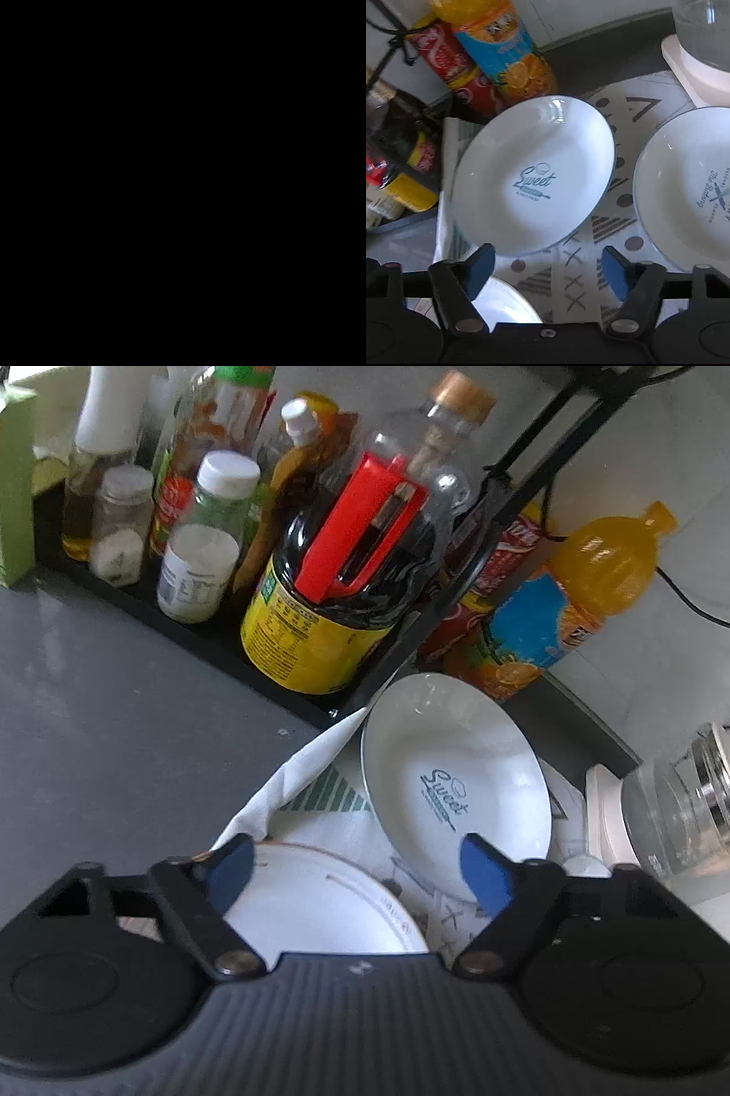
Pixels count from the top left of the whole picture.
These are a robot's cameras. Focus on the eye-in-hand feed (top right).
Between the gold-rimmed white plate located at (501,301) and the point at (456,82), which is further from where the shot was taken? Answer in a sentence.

Measured from the camera, the farther of the point at (456,82) and the gold-rimmed white plate located at (501,301) is the point at (456,82).

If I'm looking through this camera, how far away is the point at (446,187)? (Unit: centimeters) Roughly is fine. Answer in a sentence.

The point at (446,187) lies at roughly 31 cm from the camera.

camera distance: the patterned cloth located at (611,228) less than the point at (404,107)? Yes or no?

yes

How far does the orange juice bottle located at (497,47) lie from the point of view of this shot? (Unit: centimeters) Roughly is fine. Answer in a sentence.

The z-distance from the camera to the orange juice bottle located at (497,47) is 28 cm.

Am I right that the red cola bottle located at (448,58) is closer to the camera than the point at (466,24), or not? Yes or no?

no

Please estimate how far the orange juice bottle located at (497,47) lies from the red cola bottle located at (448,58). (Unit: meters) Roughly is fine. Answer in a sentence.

The actual distance between the orange juice bottle located at (497,47) and the red cola bottle located at (448,58) is close to 0.08 m.

